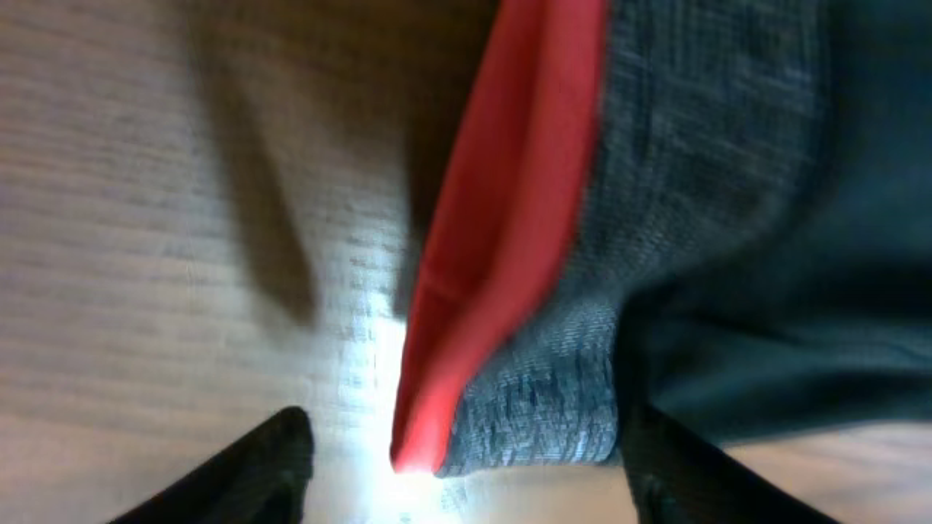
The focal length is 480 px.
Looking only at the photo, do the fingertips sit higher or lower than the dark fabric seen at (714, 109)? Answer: lower
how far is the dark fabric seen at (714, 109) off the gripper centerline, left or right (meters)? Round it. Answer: right 0.05 m
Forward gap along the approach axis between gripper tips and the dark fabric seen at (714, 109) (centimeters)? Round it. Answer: 3 cm
